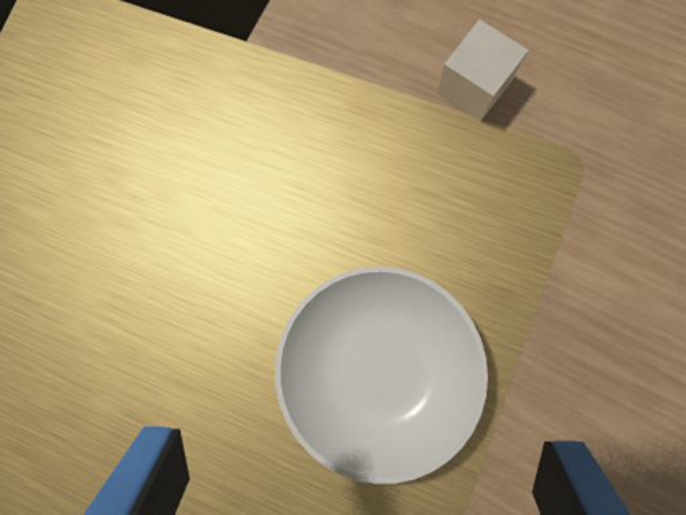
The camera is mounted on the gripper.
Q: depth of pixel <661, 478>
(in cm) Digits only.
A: 24.2
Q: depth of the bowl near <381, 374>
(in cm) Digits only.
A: 25.8
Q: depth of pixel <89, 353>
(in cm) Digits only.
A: 27.9
